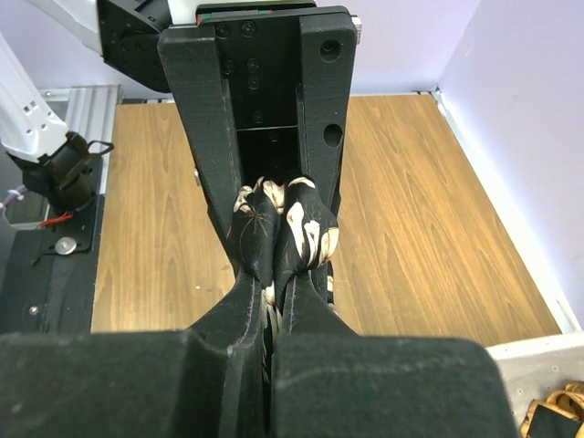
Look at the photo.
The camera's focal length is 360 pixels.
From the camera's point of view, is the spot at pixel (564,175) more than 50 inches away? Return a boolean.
false

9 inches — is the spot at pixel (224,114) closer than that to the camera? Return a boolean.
true

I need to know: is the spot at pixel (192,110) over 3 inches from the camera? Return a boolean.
true

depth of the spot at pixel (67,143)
19.0 inches

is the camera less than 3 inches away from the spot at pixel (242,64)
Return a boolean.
false

